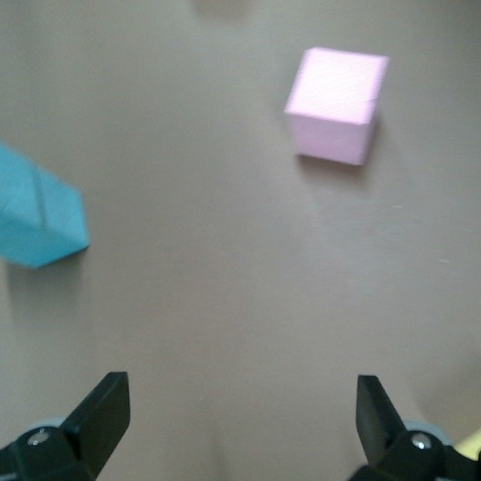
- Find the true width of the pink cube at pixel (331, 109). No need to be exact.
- approx. 67 mm
